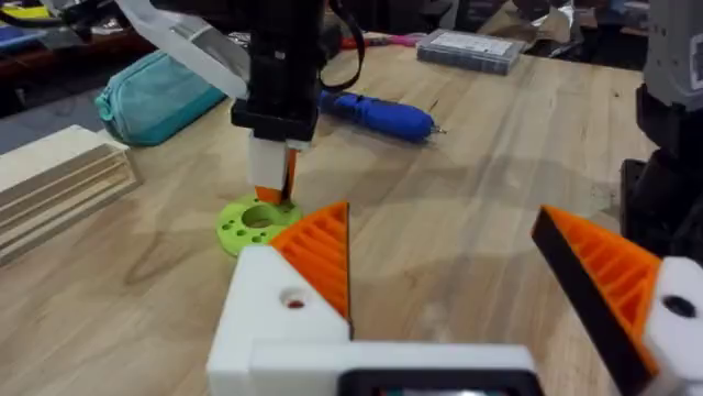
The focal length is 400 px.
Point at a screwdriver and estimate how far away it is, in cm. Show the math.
Pixel: (399, 120)
Edges: (378, 131), (386, 102)
Apparent size = sqrt((386 - 378)^2 + (131 - 102)^2) = 30 px
Physical size: about 4.3 cm
Distance from the camera = focal length * physical size / apparent size = 400 * 4.3 / 30 = 57.3 cm
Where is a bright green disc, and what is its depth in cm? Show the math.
Pixel: (253, 220)
Edges: (218, 238), (290, 202)
Apparent size = sqrt((290 - 218)^2 + (238 - 202)^2) = 80 px
Physical size: about 8.3 cm
Distance from the camera = focal length * physical size / apparent size = 400 * 8.3 / 80 = 41.5 cm
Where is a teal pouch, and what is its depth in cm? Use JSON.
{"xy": [155, 98], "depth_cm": 56.7}
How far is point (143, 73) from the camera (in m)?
0.56
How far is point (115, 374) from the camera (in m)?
0.30
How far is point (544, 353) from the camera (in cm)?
31.6
